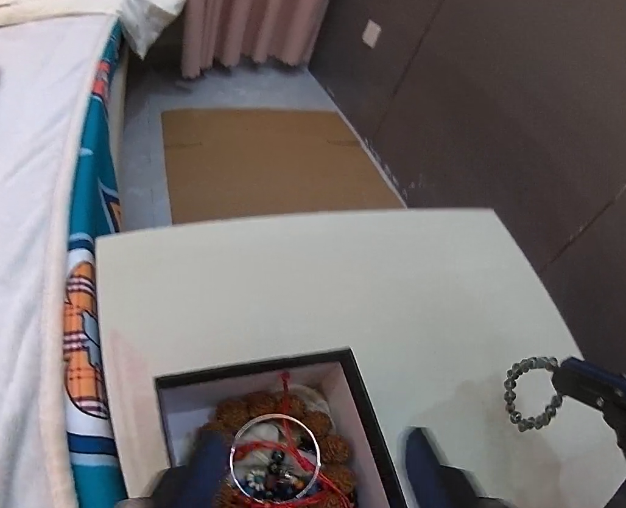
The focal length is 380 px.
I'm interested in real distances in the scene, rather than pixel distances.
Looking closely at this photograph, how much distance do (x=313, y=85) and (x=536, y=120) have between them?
112.5 cm

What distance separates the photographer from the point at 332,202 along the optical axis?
42.70 inches

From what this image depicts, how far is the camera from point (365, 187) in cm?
117.6

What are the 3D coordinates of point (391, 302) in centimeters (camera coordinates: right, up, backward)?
(6.5, -3.9, -30.3)

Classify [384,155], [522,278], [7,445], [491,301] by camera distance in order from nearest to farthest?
[7,445], [491,301], [522,278], [384,155]

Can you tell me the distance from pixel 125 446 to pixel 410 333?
0.737 ft

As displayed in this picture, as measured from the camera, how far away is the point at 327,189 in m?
1.115

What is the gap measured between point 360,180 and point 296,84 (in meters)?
0.683

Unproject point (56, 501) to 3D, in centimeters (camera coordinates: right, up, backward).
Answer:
(-14.9, -12.9, -14.0)

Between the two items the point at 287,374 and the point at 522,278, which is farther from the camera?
the point at 522,278

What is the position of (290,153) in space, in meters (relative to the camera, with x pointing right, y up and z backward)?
(-0.073, 0.333, -1.196)

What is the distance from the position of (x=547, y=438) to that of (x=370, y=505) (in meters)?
0.203

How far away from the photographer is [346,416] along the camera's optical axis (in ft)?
0.629

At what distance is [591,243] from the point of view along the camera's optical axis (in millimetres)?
615

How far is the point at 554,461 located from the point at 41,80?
801 millimetres

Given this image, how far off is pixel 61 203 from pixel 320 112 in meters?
1.296

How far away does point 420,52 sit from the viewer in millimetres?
1024

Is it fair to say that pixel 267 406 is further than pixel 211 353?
No

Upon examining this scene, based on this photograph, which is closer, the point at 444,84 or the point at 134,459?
the point at 134,459

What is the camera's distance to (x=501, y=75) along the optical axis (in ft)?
2.553

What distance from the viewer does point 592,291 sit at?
0.615 meters

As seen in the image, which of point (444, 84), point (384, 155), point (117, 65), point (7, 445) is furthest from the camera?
point (384, 155)

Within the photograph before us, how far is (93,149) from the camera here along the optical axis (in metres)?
0.360
